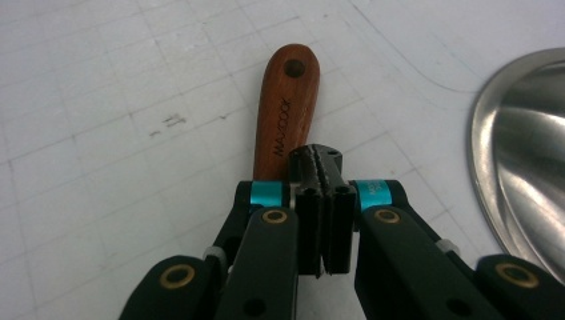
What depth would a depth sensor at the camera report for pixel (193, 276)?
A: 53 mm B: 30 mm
A
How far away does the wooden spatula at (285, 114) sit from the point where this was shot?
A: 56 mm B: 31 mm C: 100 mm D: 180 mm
C
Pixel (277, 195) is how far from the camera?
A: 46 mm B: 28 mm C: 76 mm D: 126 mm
C
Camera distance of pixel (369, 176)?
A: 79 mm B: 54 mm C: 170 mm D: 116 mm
D
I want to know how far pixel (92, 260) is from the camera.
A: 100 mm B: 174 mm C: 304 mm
A
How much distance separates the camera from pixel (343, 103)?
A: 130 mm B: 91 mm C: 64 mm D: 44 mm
A
